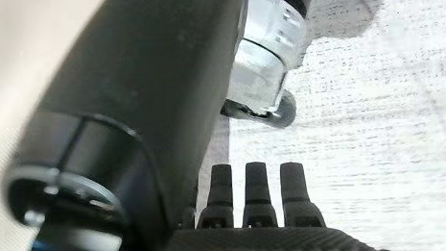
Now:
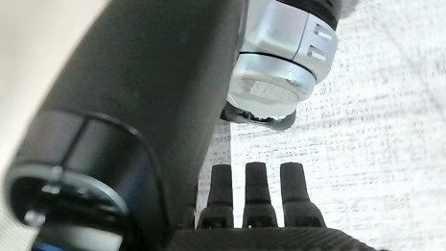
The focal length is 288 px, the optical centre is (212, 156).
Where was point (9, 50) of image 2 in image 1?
[2, 23]
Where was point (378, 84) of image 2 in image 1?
[380, 83]
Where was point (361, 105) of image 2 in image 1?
[362, 104]
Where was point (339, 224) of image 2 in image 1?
[337, 225]
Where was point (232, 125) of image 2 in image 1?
[231, 120]
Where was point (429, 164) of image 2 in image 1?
[430, 167]
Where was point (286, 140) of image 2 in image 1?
[285, 138]
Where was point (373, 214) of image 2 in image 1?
[372, 217]
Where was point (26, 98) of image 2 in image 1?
[17, 71]
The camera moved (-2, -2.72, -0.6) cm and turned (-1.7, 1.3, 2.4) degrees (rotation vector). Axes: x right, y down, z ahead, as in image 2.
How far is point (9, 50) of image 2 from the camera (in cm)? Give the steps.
In image 1: (2, 23)
Lens distortion: small
Without the rotation = (2, 23) rotated by (1.7, -1.3, -2.4) degrees = (-17, 19)
Disparity in y = 19 − 50 = -31 px
Pixels from centre = 19 − 156 = -137 px
Depth = (focal length × move down − pixels from centre × move ahead) ÷ disparity = (288 × (-2.72) − (-137) × (-0.6)) ÷ (-31) = (-783.36 − 82.2) ÷ (-31) = -865.56 ÷ (-31) = 27.9 cm
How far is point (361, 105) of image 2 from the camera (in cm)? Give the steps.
In image 1: (362, 104)
Lens distortion: small
Without the rotation = (362, 104) rotated by (1.7, -1.3, -2.4) degrees = (352, 90)
Disparity in y = 90 − 105 = -15 px
Pixels from centre = 90 − 156 = -66 px
Depth = (focal length × move down − pixels from centre × move ahead) ÷ disparity = (288 × (-2.72) − (-66) × (-0.6)) ÷ (-15) = (-783.36 − 39.6) ÷ (-15) = -822.96 ÷ (-15) = 54.9 cm
